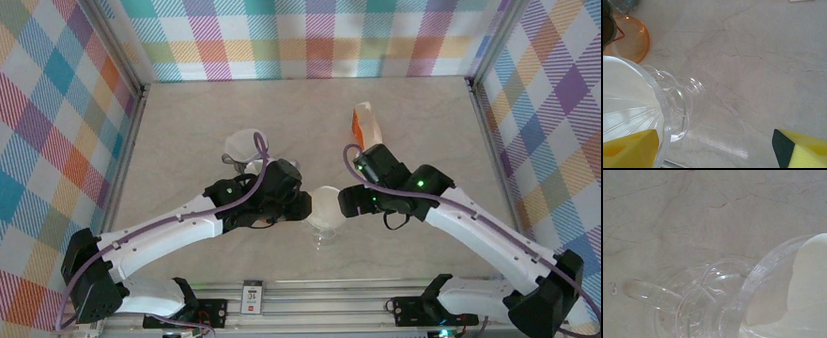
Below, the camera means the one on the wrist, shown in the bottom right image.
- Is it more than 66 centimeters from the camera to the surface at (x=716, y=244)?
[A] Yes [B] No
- [B] No
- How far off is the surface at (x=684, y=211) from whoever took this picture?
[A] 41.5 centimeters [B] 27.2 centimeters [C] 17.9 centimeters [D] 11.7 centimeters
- [B] 27.2 centimeters
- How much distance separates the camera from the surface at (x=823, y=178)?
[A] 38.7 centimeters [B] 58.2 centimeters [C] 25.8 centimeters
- [A] 38.7 centimeters
